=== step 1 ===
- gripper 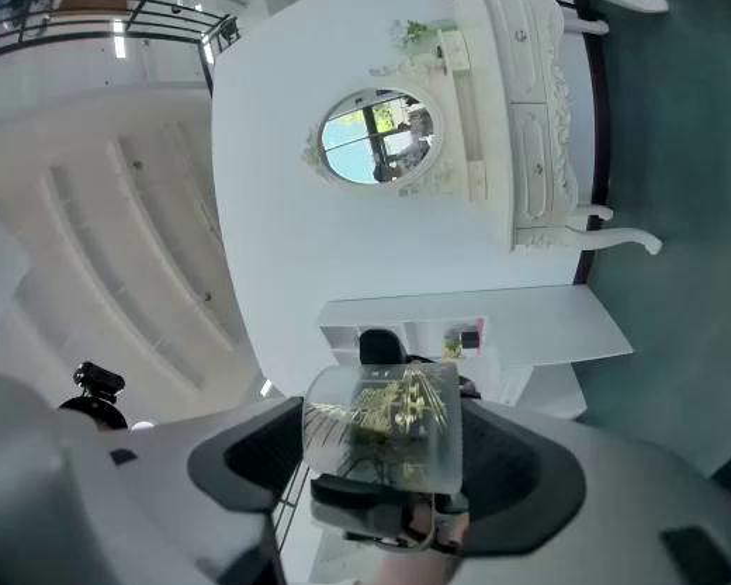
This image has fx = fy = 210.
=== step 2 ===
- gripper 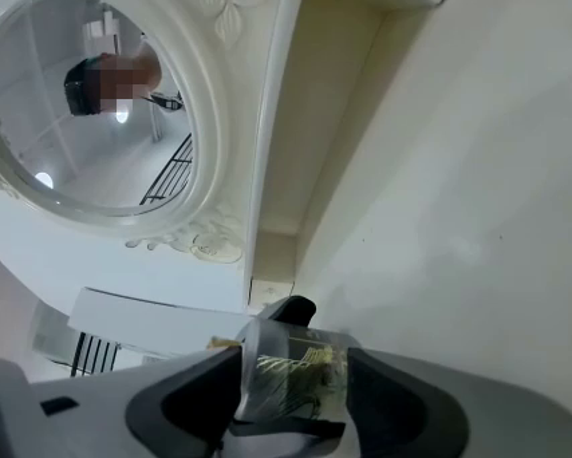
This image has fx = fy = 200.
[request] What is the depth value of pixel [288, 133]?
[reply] about 25.8 centimetres
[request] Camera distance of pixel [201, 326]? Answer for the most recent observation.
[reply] about 98.2 centimetres
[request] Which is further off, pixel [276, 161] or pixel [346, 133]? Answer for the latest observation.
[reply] pixel [276, 161]
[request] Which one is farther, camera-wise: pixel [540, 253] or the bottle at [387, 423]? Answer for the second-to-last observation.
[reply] pixel [540, 253]
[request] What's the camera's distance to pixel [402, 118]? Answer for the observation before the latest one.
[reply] about 83.4 centimetres
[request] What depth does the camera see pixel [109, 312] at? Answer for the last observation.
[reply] about 88.9 centimetres
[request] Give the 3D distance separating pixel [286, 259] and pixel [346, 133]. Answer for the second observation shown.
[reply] about 23.0 centimetres
